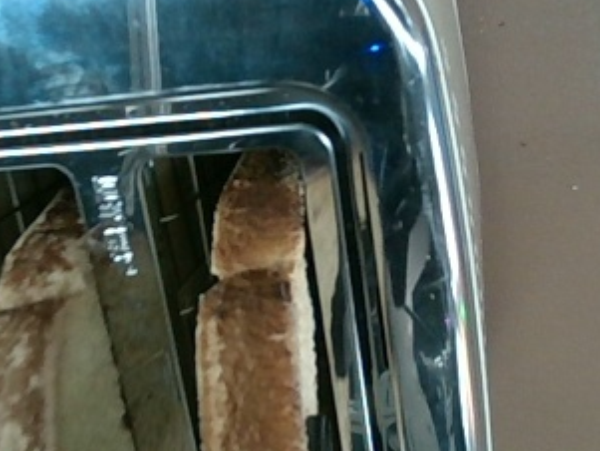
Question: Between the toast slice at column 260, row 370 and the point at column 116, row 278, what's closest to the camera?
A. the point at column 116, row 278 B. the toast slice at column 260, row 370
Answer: B.

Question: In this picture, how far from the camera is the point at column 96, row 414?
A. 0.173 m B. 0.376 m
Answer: A.

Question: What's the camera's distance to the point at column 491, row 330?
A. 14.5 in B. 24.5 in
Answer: A.

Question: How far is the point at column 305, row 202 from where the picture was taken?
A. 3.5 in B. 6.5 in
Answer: B.

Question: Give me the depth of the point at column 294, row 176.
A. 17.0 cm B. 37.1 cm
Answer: A.

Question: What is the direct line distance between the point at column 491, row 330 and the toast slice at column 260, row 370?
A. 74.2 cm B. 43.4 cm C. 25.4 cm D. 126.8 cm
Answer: C.

